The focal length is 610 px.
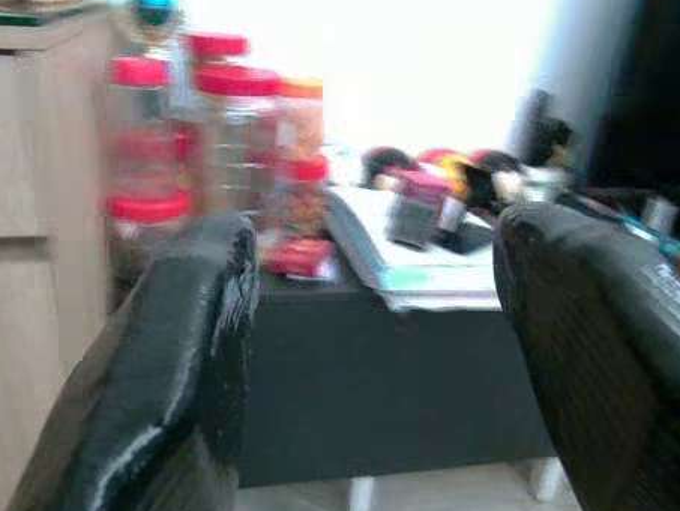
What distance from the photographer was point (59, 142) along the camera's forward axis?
20.89 inches

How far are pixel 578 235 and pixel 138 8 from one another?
102.8 cm

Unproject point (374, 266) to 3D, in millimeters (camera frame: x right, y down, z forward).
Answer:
(45, 15, 826)

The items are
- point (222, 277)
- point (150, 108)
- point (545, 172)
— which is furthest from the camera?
point (545, 172)

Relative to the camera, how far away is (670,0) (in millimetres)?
997

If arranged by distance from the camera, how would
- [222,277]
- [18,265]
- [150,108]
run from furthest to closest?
[150,108], [18,265], [222,277]

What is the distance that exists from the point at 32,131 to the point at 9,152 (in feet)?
0.085

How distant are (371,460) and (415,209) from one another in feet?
1.275

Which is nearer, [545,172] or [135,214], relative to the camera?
[135,214]

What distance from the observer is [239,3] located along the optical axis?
101.3 centimetres

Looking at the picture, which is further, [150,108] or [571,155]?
[571,155]

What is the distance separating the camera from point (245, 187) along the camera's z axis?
826 mm

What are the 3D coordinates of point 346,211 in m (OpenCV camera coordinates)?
(0.007, -0.068, 0.945)

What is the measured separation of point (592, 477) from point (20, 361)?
602 millimetres

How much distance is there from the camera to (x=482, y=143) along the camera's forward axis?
1.215 meters

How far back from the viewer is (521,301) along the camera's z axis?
9.0cm

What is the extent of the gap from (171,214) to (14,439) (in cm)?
31.5

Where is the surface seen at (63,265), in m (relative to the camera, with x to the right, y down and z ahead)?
(-0.252, 0.009, 0.549)

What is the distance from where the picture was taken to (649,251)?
6.9 cm

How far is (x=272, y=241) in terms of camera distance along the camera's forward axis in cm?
86.9

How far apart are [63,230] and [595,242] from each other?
0.549m

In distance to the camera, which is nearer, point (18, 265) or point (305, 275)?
point (18, 265)

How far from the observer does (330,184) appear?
3.358 feet
